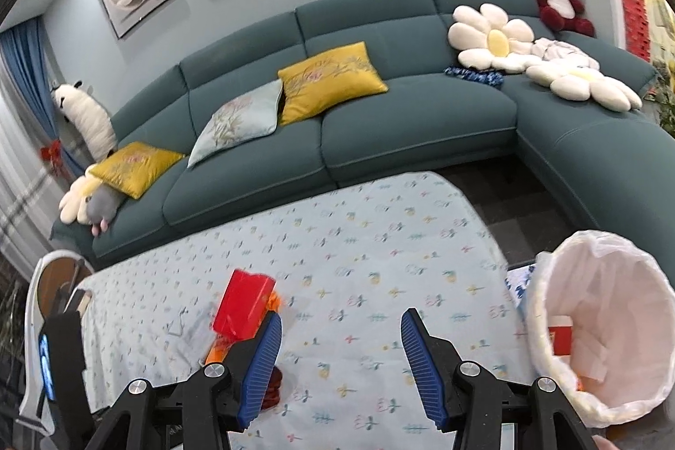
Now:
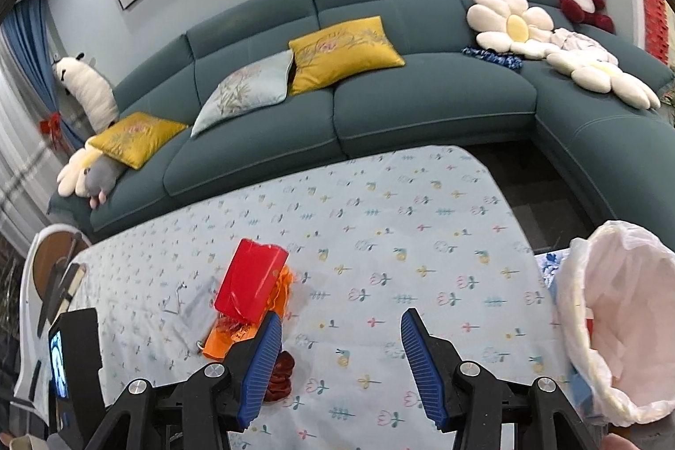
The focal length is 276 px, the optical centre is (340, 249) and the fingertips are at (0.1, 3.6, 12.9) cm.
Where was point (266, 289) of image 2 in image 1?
[257, 311]
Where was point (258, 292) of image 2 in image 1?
[251, 315]
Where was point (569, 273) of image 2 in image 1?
[533, 287]
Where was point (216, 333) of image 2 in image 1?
[215, 352]
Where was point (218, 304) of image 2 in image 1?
[216, 326]
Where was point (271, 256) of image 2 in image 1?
[261, 283]
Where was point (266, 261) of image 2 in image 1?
[257, 287]
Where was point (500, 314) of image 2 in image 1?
[465, 328]
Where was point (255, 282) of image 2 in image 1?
[248, 306]
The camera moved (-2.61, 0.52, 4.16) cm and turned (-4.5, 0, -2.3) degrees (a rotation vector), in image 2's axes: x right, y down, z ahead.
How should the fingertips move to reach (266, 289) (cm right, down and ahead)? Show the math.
Match in image 1: (257, 311)
Lens distortion: too large to triangulate
Depth by eye ≈ 29.0 cm
Right of the camera ≈ -8.1 cm
Down from the camera ≈ 4.3 cm
From the fingertips = (right, down, depth) - fingertips = (-8.1, 4.3, 29.0) - (0.1, 3.6, 12.9) = (-8.2, 0.7, 16.1) cm
If I closed now, would that point be between the fingertips? no
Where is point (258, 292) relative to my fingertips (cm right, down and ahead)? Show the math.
Match in image 1: (251, 315)
Lens distortion: small
With the camera's turn undone = (251, 315) rotated by (4.5, 0, 2.3) degrees = (250, 289)
Disparity in x = 250 - 258 = -8 px, too small to triangulate
Depth by eye ≈ 28.5 cm
Right of the camera ≈ -8.8 cm
Down from the camera ≈ 4.7 cm
From the fingertips = (right, down, depth) - fingertips = (-8.8, 4.7, 28.5) - (0.1, 3.6, 12.9) = (-8.9, 1.1, 15.6) cm
If I closed now, would that point be between the fingertips? no
